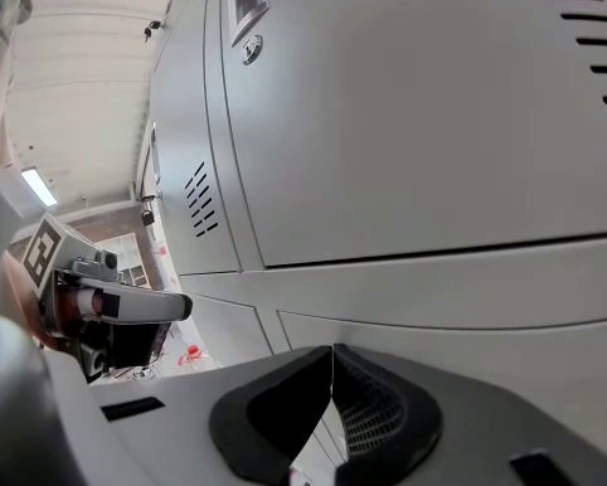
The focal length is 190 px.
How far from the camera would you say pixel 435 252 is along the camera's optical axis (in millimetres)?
59

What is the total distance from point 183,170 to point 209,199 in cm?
7.9

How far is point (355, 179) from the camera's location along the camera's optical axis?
0.073 metres

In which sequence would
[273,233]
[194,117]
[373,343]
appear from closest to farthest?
[373,343]
[273,233]
[194,117]

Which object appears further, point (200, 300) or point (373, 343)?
point (200, 300)

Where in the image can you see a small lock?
(253, 50)

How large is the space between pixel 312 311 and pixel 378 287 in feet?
0.154

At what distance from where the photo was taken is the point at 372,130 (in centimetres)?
6.4

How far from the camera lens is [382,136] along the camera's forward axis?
2.43 inches

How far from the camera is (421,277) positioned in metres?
0.063

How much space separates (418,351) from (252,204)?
0.125 m

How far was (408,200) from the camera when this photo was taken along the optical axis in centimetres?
6.1

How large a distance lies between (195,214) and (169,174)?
0.112 meters

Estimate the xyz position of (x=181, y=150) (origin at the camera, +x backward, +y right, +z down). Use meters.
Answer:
(-0.193, -0.141, -0.105)

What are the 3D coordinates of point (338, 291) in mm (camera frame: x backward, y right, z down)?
(-93, 17, 25)

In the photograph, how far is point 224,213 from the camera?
150 mm

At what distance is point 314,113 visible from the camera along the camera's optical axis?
7.8 cm

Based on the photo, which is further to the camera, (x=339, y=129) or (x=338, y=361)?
(x=338, y=361)
